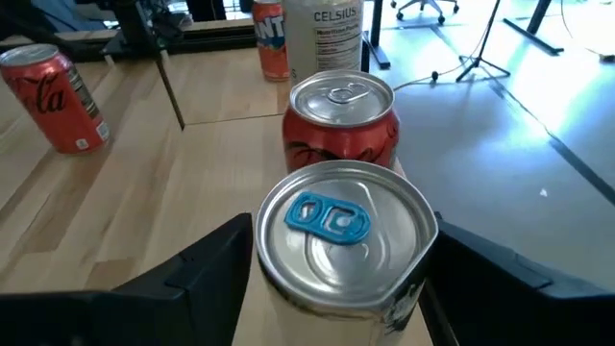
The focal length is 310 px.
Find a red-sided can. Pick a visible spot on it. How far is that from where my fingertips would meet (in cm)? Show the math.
Where the fingertips would meet: pixel (343, 227), depth ≈ 10.9 cm
Red-sided can: pixel (41, 77), depth ≈ 33.1 cm
Forward = object depth - fingertip depth = 33.1 - 10.9 = 22.2 cm
Right of the fingertips ≈ -30.2 cm
Down from the fingertips ≈ -12.3 cm
Straight-line distance = sqrt(forward^2 + right^2 + down^2) = sqrt(22.2^2 + (-30.2)^2 + (-12.3)^2) = 39.4 cm
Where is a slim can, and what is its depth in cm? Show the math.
Position in the image: (347, 230)
Opposite edges: (258, 253), (428, 253)
Size in the image = 428 - 258 = 170 px
Real size ≈ 4.7 cm
Depth = focal length * real size / size in the image = 310 * 4.7 / 170 = 8.6 cm
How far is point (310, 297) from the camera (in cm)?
7.7
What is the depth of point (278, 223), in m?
0.095
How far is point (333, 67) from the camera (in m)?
0.220
